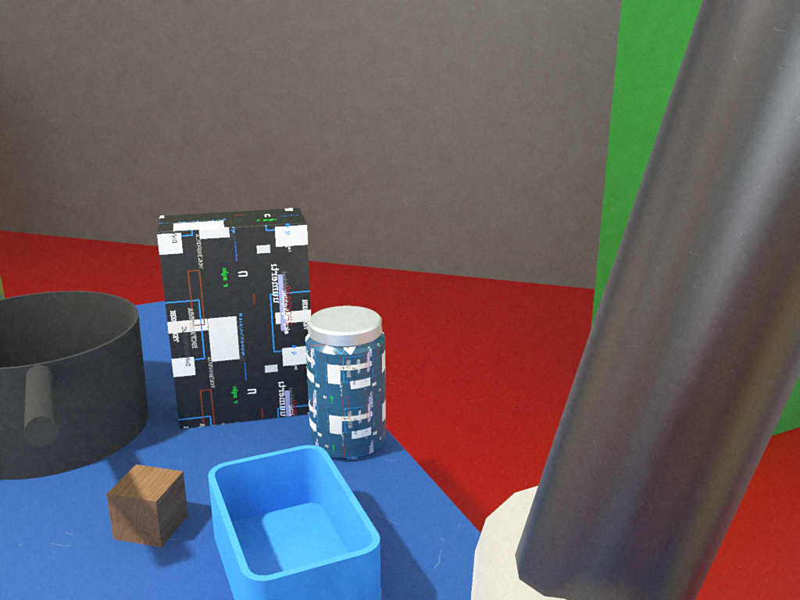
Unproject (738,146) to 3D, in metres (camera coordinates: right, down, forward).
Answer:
(0.084, -0.038, 0.195)

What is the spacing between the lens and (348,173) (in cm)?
309.7

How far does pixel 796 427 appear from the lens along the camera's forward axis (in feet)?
6.51

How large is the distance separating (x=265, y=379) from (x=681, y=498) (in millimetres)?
630

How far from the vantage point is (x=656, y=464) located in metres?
0.23

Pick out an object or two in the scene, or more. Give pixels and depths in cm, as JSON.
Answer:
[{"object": "jar", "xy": [346, 381], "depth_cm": 72.2}, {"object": "block", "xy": [148, 505], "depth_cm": 62.5}]

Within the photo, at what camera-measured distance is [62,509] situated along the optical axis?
684 millimetres

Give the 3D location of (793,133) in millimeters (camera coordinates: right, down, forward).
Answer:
(95, -40, 188)

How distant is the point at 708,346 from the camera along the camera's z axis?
0.21m

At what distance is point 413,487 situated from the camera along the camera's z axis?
71.5 centimetres

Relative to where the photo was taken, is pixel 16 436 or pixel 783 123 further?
pixel 16 436

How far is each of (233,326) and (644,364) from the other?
0.61 metres

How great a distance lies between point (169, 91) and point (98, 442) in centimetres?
273.0

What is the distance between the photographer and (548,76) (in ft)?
9.01

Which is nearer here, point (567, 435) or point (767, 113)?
point (767, 113)

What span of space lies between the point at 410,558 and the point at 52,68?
3317 millimetres

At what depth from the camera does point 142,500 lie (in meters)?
0.62

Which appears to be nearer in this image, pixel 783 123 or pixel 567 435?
pixel 783 123
